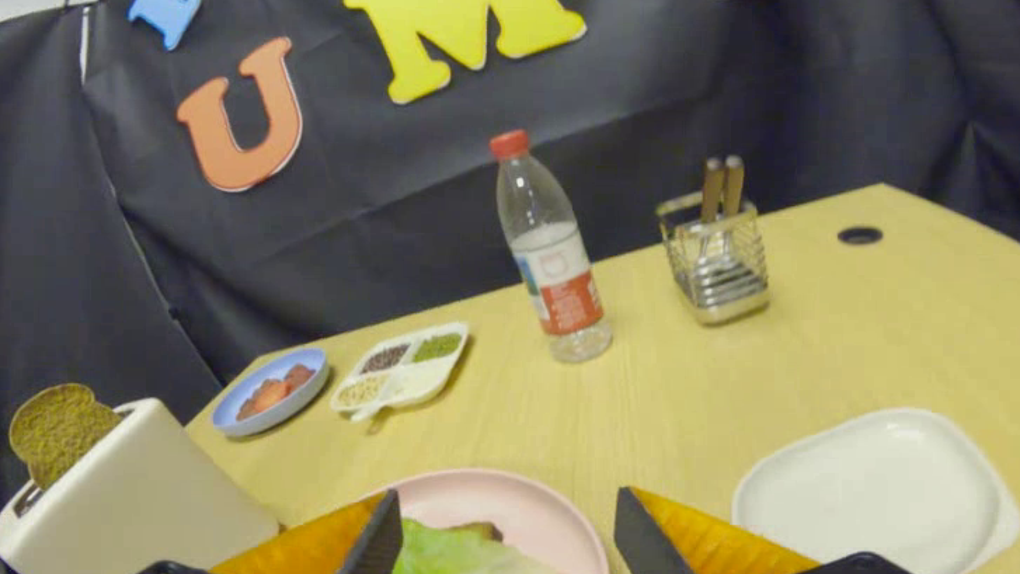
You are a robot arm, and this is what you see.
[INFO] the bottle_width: 6.0 centimeters
